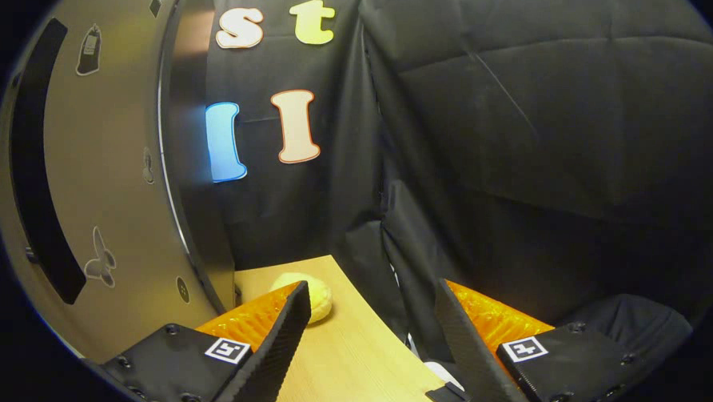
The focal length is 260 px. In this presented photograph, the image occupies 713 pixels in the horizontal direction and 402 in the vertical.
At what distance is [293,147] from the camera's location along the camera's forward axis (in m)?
0.91

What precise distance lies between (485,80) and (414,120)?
30.4 centimetres

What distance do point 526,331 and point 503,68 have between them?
1.811 ft

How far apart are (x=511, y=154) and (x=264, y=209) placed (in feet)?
2.73

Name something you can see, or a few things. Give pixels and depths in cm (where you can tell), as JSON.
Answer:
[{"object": "table", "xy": [347, 364], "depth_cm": 42.2}, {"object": "door", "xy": [99, 188]}]

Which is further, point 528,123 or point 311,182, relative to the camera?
point 311,182

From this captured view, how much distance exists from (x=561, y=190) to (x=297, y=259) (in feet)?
3.14

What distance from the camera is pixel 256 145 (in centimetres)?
85.1

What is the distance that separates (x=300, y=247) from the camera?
1.01m

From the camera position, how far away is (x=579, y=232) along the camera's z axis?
367 millimetres

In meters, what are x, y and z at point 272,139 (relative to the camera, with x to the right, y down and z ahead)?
(-0.309, -0.247, 0.873)

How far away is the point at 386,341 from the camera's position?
1.590 feet

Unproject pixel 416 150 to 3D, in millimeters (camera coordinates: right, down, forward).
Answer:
(189, -178, 777)

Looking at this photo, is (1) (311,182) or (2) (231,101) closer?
(2) (231,101)

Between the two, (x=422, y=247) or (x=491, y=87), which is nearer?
(x=491, y=87)

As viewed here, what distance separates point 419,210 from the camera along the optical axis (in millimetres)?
886

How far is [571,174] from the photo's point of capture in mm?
351

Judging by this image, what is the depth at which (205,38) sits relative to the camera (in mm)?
409
